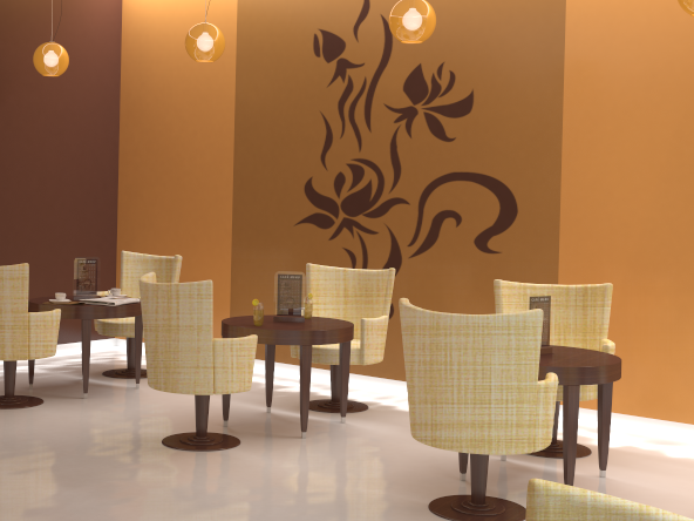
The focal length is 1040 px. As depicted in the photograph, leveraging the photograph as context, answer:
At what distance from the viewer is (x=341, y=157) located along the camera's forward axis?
27.9ft

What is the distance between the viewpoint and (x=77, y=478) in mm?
5424

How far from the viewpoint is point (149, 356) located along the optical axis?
612 centimetres

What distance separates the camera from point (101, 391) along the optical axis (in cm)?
788

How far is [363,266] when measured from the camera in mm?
8390

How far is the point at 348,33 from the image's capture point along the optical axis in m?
8.42

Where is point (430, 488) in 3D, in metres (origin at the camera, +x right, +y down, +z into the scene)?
(0.43, 1.18, 5.50)

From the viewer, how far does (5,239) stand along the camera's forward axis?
355 inches

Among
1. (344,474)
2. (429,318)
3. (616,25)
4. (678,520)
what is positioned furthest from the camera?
(616,25)

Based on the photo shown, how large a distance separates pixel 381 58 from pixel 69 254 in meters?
3.55

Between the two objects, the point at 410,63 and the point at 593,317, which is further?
the point at 410,63

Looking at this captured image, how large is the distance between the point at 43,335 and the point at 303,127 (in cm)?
287

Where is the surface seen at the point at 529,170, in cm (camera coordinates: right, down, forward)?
(130, -65, 752)

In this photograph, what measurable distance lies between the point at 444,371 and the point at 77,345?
5947 millimetres

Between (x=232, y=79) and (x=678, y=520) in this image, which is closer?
(x=678, y=520)

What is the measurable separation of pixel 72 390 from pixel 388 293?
2534 millimetres

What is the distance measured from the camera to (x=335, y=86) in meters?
8.50

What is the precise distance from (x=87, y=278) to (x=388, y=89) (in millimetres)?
2784

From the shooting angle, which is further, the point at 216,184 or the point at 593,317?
the point at 216,184

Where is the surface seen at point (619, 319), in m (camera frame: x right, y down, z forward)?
(1.84, 0.40, 7.18)

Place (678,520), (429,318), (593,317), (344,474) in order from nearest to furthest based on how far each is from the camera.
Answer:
(678,520) → (429,318) → (344,474) → (593,317)

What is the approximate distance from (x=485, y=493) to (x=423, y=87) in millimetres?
3604

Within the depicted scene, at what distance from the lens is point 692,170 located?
270 inches
